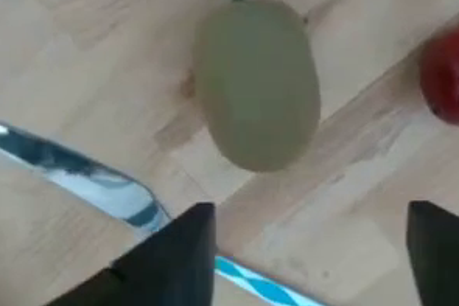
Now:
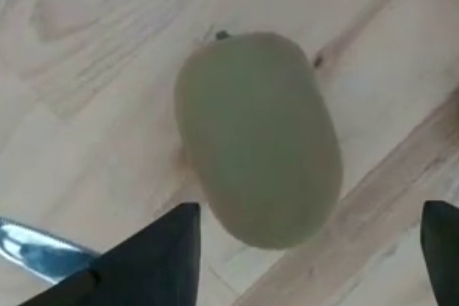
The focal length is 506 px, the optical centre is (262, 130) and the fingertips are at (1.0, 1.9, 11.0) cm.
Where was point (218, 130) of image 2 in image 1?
[233, 76]
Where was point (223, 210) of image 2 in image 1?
[221, 139]
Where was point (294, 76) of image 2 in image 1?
[294, 42]
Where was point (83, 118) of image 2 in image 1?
[100, 49]
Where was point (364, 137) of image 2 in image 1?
[331, 89]
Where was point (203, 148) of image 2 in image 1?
[217, 88]
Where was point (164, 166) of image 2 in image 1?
[168, 96]
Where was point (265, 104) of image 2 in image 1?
[272, 60]
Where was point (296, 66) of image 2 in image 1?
[296, 33]
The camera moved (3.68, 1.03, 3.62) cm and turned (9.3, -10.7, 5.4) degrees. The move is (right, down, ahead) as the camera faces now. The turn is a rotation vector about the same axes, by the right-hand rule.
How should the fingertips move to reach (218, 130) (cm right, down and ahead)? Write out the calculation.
In image 1: (233, 76)
Lens distortion: small
Without the rotation = (233, 76) rotated by (-9.3, 10.7, -5.4) degrees = (327, 157)
Shift in x = 327 - 218 = 109 px
Pixels from centre = 327 - 262 = 65 px
Depth = (focal length * move right - pixels from centre * move ahead) / shift = (506 * 3.68 - 65 * 3.62) / 109 = (1862.08 - 235.3) / 109 = 1626.78 / 109 = 14.9 cm
Right of the camera = (x - centre x) * depth / focal length = (218 - 262) * 14.9 / 506 = -1.3 cm
Down from the camera = (y - centre y) * depth / focal length = (130 - 130) * 14.9 / 506 = 0.0 cm
Offset = (right, down, depth) - fingertips = (-1.3, 0.0, 14.9) - (1.0, 1.9, 11.0) = (-2.3, -1.9, 3.9) cm
Between the fingers? no
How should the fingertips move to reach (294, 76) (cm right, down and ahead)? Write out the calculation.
In image 1: (294, 42)
Lens distortion: small
Without the rotation = (294, 42) rotated by (-9.3, 10.7, -5.4) degrees = (385, 117)
Shift in x = 385 - 294 = 91 px
Pixels from centre = 385 - 262 = 123 px
Depth = (focal length * move right - pixels from centre * move ahead) / shift = (506 * 3.68 - 123 * 3.62) / 91 = (1862.08 - 445.26) / 91 = 1416.82 / 91 = 15.6 cm
Right of the camera = (x - centre x) * depth / focal length = (294 - 262) * 15.6 / 506 = 1.0 cm
Down from the camera = (y - centre y) * depth / focal length = (76 - 130) * 15.6 / 506 = -1.7 cm
Offset = (right, down, depth) - fingertips = (1.0, -1.7, 15.6) - (1.0, 1.9, 11.0) = (0.0, -3.6, 4.6) cm
Between the fingers? no
